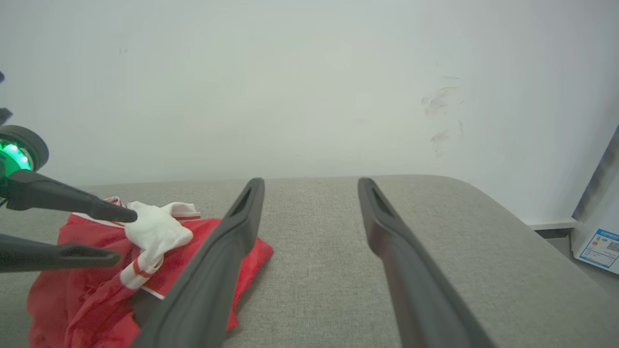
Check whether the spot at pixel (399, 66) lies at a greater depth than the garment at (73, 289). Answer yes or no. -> yes
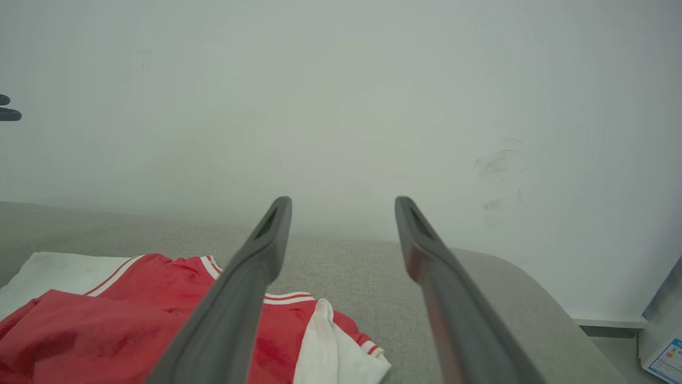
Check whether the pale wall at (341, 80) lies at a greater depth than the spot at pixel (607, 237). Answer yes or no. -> no
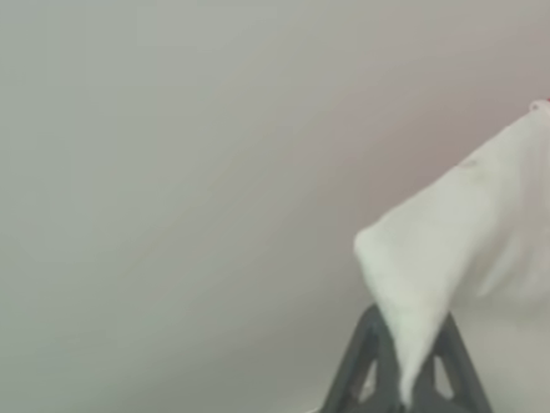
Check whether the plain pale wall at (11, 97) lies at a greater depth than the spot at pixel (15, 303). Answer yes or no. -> no
